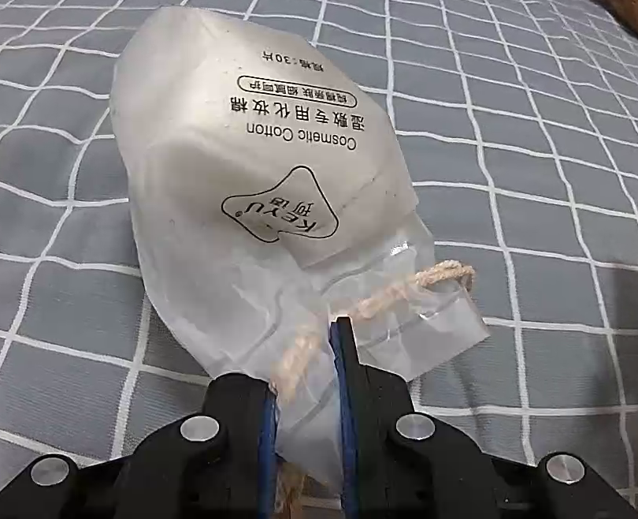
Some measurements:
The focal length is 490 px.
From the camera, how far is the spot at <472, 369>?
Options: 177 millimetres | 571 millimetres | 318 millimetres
177 millimetres
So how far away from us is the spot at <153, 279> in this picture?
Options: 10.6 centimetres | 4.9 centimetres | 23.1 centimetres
10.6 centimetres
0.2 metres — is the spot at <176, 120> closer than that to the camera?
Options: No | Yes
Yes
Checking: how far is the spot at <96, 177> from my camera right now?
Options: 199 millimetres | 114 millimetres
199 millimetres
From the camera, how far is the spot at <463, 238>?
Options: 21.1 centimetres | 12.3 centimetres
21.1 centimetres
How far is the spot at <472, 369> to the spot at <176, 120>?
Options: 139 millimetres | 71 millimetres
139 millimetres
